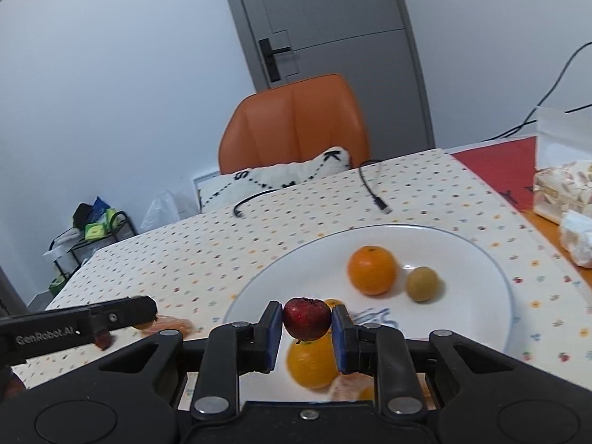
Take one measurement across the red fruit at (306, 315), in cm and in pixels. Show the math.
Physical size ~ 1.7 cm
Endpoints: (306, 298), (306, 341)
Size in pixels = 341 - 298 = 43 px
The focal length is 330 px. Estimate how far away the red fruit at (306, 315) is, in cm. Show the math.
Depth = focal length * physical size / size in pixels = 330 * 1.7 / 43 = 13.0 cm
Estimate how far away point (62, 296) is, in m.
0.448
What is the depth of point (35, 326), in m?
0.105
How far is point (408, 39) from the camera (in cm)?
147.9
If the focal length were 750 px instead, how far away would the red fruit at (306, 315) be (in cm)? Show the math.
Depth = focal length * physical size / size in pixels = 750 * 1.7 / 43 = 29.7 cm
